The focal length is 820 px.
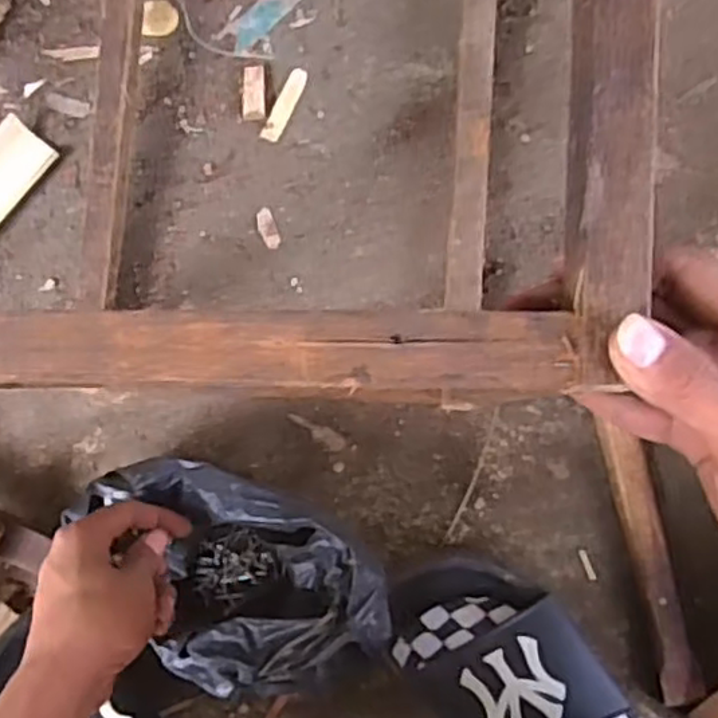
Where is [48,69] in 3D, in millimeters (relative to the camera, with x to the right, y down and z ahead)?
(-248, -228, 643)

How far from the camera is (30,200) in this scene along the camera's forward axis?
24.63 inches

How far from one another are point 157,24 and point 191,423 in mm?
311

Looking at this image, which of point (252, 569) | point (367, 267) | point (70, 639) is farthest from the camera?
point (367, 267)

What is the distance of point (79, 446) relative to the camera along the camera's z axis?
59.4 centimetres

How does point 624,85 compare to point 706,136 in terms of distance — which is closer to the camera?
point 624,85

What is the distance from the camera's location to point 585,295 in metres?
0.305

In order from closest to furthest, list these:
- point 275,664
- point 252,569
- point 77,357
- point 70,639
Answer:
1. point 77,357
2. point 70,639
3. point 275,664
4. point 252,569

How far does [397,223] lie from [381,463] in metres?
0.175

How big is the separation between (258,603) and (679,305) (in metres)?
0.321

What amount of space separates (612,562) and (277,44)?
1.483 feet

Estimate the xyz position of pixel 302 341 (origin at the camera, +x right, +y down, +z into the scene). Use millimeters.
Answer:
(-23, -6, 305)

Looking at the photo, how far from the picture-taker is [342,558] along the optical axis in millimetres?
484

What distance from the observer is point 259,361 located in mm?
303

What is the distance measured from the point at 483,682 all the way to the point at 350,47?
0.465m

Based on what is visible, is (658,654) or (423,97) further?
(423,97)

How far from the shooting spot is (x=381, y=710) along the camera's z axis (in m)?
0.571

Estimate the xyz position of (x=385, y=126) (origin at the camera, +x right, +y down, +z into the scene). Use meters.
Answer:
(0.015, -0.171, 0.644)

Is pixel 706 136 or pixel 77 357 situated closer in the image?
pixel 77 357

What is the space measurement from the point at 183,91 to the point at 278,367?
1.358 feet

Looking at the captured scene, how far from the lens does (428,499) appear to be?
59.5 centimetres

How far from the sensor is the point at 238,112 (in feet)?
2.103

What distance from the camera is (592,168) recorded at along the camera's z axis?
0.310 metres
